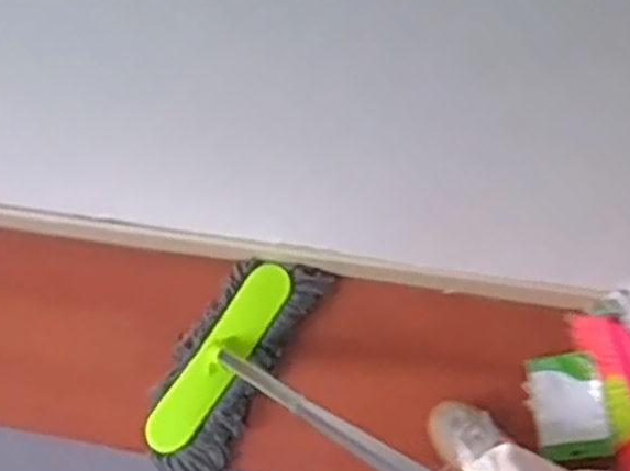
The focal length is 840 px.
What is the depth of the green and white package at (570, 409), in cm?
146.3
